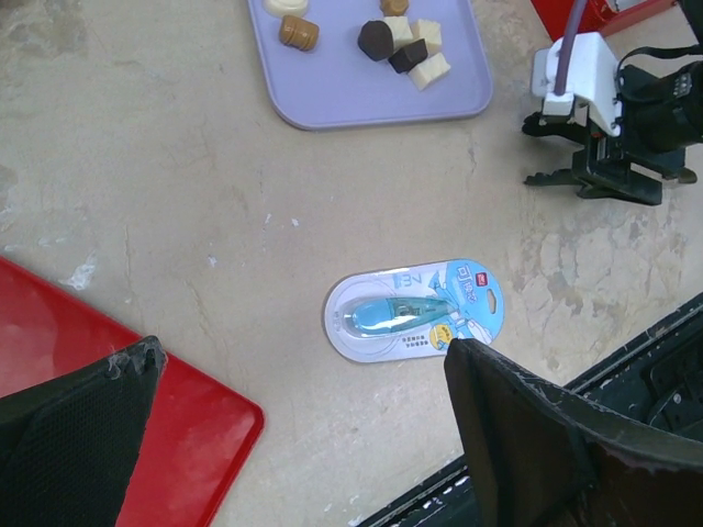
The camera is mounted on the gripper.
distance camera the lilac plastic tray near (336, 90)
Measure in m. Number only.
=> 0.402
lateral delta fingertips to the lilac plastic tray
Measure in m.
=> right by 0.006
